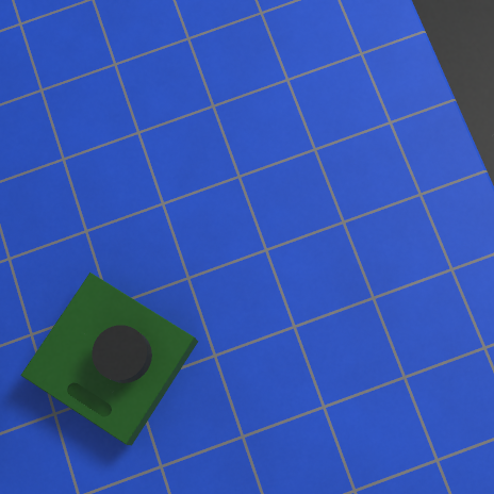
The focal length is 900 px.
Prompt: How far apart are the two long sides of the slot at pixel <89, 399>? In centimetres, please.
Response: 0.9

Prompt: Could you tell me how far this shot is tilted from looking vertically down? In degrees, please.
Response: 15

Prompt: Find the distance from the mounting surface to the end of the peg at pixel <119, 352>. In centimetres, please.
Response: 1.6

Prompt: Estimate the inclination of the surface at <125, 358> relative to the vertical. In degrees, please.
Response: 90

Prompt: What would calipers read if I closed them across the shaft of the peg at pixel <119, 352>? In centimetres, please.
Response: 3.3

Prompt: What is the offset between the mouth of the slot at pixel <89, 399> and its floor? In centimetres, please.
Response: 0.3

